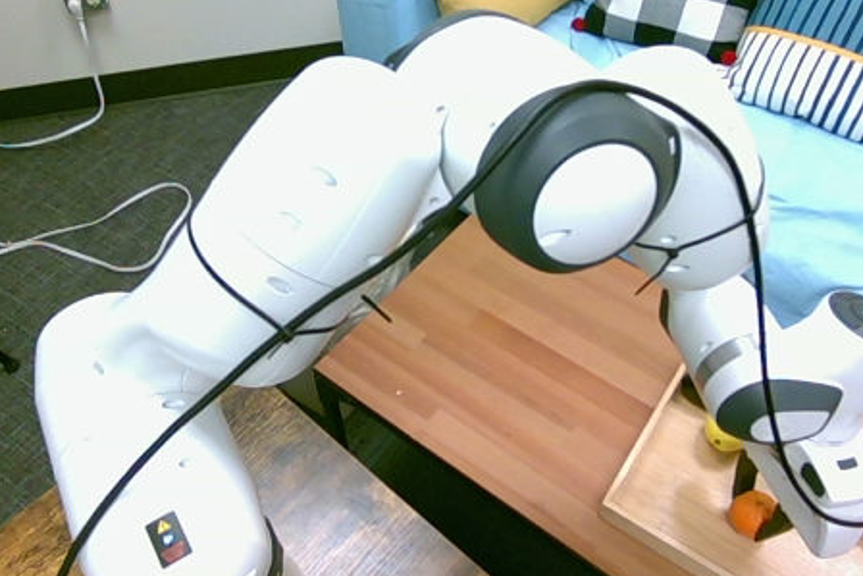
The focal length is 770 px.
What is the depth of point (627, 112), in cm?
39.4
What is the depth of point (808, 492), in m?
0.764
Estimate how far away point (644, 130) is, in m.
0.395
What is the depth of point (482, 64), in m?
0.432
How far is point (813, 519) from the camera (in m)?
0.755
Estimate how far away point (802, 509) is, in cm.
77.2
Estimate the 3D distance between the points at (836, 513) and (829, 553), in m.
0.054
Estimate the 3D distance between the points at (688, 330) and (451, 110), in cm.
40.8
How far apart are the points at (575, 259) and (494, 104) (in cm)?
9.2
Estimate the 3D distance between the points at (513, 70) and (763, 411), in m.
0.413
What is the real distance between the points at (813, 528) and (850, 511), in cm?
5.2
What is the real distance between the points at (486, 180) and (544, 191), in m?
0.032
